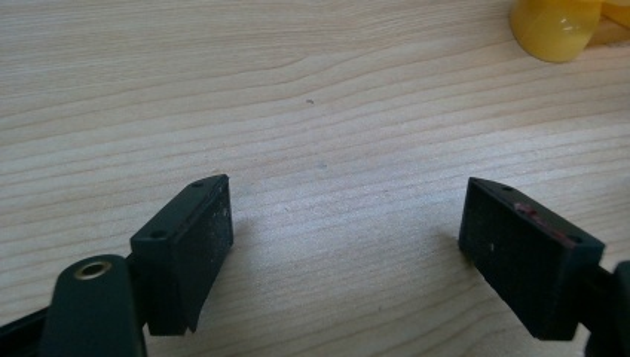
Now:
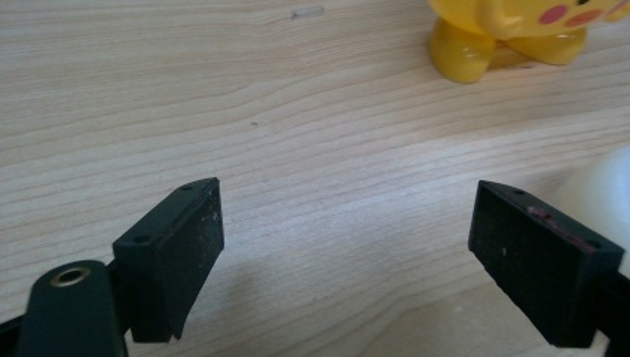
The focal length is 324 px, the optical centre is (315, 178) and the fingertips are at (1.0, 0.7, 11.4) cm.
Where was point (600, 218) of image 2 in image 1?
out of view
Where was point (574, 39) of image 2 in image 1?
out of view
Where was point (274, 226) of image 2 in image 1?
[332, 219]
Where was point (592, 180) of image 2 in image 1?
out of view
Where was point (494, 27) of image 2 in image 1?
out of view
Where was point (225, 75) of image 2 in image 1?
[277, 46]
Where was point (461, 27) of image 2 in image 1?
out of view
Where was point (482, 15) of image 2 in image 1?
out of view
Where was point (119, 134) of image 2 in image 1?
[163, 108]
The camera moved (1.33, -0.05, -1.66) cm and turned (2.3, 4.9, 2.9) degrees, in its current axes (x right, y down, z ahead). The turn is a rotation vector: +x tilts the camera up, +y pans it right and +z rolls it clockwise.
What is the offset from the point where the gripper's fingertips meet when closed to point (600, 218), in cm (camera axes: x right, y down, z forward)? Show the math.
Match in image 1: out of view, so can't triangulate
Depth by eye ≈ 11.2 cm
Right of the camera = (x - centre x) × depth / focal length = (600 - 315) × 11.2 / 324 = 9.9 cm
Down from the camera = (y - centre y) × depth / focal length = (218 - 178) × 11.2 / 324 = 1.4 cm
From the fingertips = (right, down, depth) - fingertips = (9.9, 1.4, 11.2) - (1.0, 0.7, 11.4) = (8.9, 0.7, -0.2) cm
Between the fingers? no
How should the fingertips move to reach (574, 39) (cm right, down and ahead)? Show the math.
Match in image 1: out of view, so can't triangulate
Depth by eye ≈ 17.2 cm
Right of the camera ≈ 13.9 cm
Down from the camera ≈ -7.5 cm
From the fingertips = (right, down, depth) - fingertips = (13.9, -7.5, 17.2) - (1.0, 0.7, 11.4) = (12.9, -8.2, 5.8) cm
Between the fingers? no
